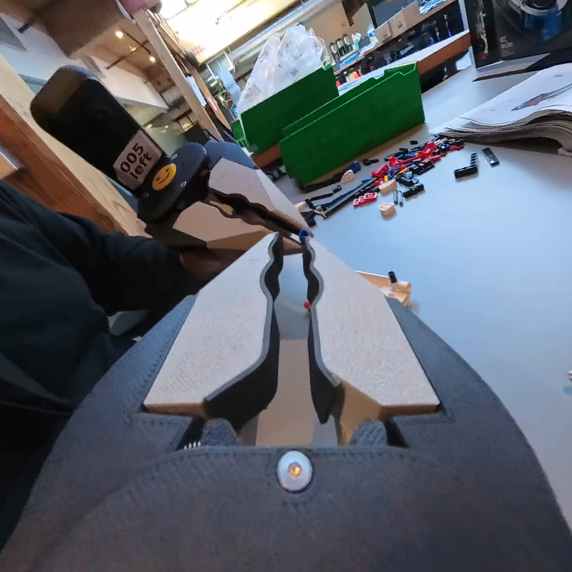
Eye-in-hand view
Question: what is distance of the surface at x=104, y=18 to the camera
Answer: approximately 392.2cm

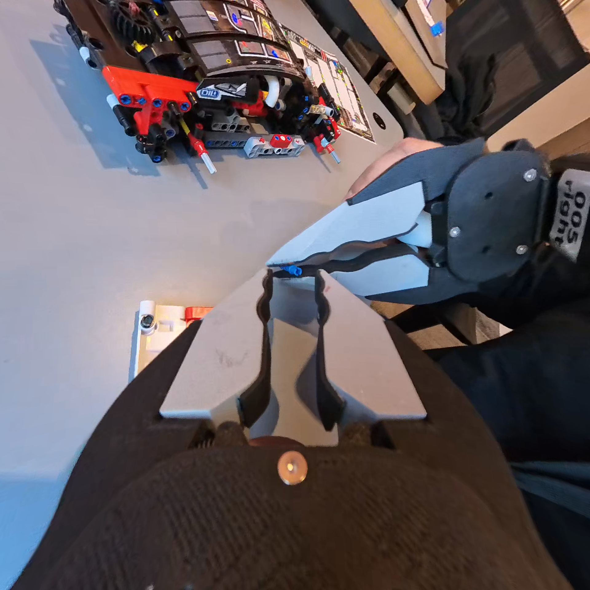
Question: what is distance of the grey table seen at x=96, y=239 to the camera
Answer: approximately 13.9cm

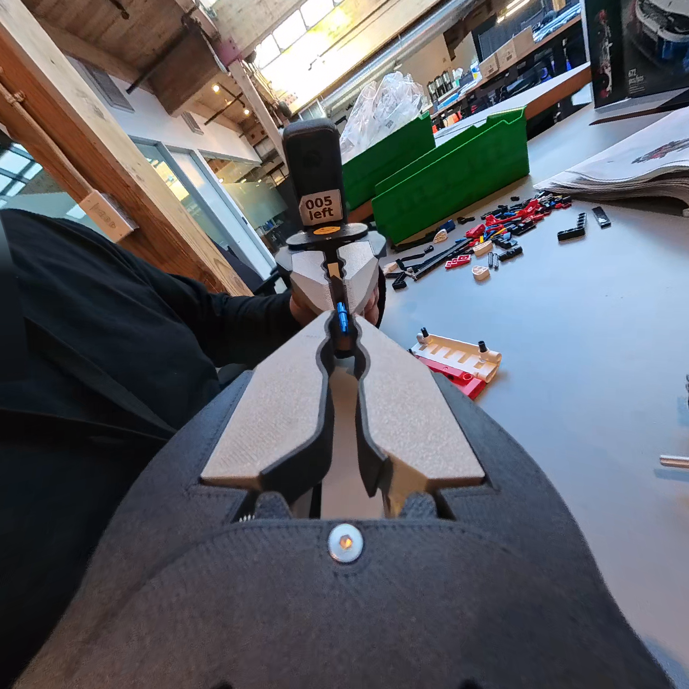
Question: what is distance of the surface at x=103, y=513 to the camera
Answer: approximately 19.2cm

